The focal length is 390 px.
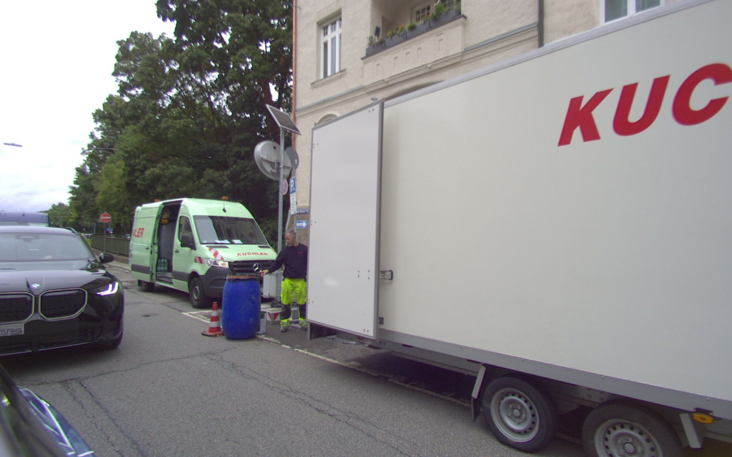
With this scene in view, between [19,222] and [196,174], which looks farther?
[196,174]

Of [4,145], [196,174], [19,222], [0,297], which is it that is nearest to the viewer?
[0,297]

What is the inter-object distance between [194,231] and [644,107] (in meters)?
8.63

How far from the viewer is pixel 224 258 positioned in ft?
27.1

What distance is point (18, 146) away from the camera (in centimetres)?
3754

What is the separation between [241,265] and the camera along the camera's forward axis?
27.4ft

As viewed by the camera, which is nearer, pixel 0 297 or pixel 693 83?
pixel 693 83

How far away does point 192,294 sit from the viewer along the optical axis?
8.62m

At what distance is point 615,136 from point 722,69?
1.83 ft

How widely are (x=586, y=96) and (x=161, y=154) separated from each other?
27520 millimetres

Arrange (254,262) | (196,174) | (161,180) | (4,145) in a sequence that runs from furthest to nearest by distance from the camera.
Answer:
(4,145) → (196,174) → (161,180) → (254,262)

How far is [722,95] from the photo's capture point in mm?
2118

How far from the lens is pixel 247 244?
30.7 feet

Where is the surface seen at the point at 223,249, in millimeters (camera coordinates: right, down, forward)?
(-3160, 457, 8513)

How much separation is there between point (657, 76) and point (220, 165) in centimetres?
2737

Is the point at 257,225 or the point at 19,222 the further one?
the point at 19,222

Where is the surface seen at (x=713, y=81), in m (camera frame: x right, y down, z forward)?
(1.91, -0.79, 2.15)

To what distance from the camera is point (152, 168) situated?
23.8 metres

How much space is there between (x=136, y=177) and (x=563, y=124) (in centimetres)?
2575

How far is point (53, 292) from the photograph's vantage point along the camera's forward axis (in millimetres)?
4376

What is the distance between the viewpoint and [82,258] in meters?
6.63

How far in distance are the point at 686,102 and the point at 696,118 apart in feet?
0.35

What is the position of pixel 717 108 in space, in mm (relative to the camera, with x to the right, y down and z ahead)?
(1900, -629, 2118)
